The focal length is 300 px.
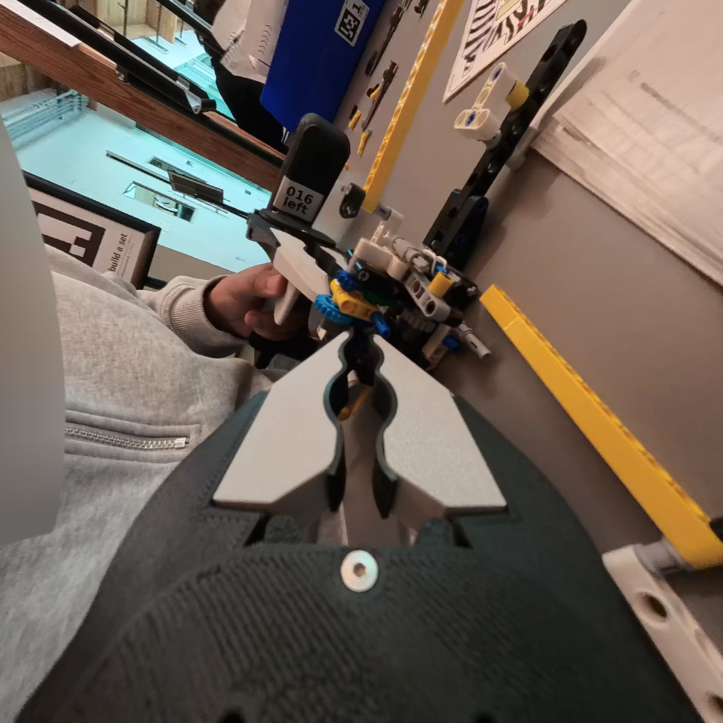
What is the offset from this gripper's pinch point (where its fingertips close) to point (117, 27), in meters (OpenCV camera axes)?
(-3.740, -5.104, 4.493)

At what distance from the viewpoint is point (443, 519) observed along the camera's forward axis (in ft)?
0.206

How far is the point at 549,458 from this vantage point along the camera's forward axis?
10.1 cm

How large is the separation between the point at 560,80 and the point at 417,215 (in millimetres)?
90

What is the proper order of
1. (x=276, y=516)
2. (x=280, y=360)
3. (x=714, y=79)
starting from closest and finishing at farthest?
(x=276, y=516), (x=714, y=79), (x=280, y=360)

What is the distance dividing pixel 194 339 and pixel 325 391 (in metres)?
0.283

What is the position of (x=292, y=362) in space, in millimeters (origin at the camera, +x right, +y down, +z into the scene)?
(-83, 1, 363)

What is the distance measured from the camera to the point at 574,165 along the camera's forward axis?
11.7 centimetres

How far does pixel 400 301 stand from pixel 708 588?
12.6 centimetres

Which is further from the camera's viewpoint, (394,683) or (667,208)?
(667,208)

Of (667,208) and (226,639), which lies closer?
(226,639)

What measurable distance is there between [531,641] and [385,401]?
0.065 meters

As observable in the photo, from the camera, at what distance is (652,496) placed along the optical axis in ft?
0.239

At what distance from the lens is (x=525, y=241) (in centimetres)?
12.9

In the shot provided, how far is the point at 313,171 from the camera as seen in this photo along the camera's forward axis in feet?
0.870

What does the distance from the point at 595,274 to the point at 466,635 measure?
111mm

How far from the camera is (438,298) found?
0.128 meters

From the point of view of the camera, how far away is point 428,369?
15.6 cm

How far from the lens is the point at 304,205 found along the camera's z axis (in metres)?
0.287

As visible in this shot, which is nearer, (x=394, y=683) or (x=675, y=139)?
(x=394, y=683)

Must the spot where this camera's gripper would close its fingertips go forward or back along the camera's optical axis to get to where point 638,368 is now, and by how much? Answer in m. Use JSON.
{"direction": "back", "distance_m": 0.066}

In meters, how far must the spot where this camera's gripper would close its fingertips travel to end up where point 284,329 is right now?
0.147

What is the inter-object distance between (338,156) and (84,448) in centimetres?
27.9

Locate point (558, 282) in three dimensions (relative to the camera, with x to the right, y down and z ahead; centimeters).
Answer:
(7.3, -2.9, 11.2)

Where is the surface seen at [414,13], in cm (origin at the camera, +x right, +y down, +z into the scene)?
(5.1, -33.9, 29.6)

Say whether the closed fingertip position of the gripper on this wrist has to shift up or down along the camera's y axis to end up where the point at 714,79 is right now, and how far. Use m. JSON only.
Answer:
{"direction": "up", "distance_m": 0.065}

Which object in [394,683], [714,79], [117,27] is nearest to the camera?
[394,683]
